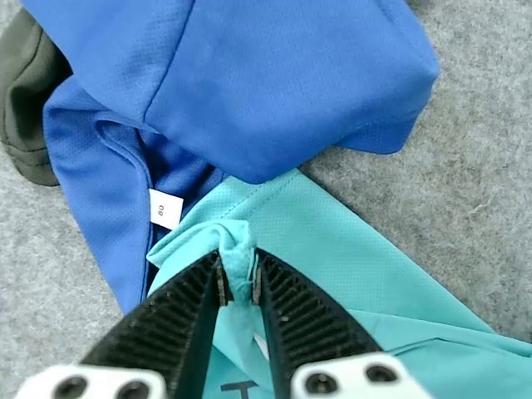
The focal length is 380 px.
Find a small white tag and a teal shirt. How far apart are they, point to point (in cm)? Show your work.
Small white tag: pixel (165, 205), depth ≈ 15.3 cm
Teal shirt: pixel (287, 216), depth ≈ 16.1 cm
Offset in the image plane ≈ 5.0 cm
Depth offset = 16.1 - 15.3 = 0.8 cm
Distance = √(offset in the image plane² + depth offset²) = √(5.0² + 0.8²) = 5.1 cm
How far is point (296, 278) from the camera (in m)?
0.112
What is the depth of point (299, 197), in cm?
16.1
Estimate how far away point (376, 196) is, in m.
0.182
